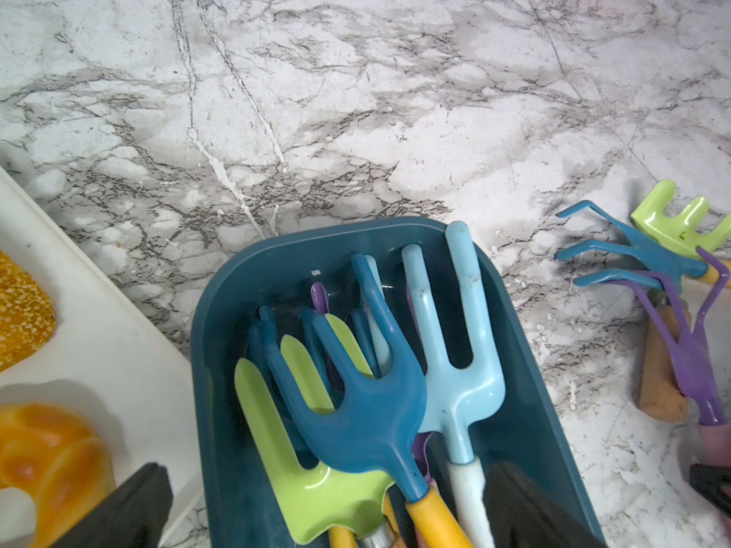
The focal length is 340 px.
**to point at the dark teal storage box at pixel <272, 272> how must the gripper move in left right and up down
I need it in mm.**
Left 26 mm, then up 13 mm

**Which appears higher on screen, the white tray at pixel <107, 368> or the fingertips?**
The white tray at pixel <107, 368>

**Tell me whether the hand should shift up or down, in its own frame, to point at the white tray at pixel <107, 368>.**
Down

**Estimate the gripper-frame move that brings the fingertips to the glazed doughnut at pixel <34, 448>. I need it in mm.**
Left 137 mm, then down 48 mm, then forward 49 mm

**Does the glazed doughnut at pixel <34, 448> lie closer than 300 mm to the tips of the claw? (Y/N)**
Y

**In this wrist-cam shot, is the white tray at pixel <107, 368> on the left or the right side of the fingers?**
Left

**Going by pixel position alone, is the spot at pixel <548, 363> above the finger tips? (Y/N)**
Y

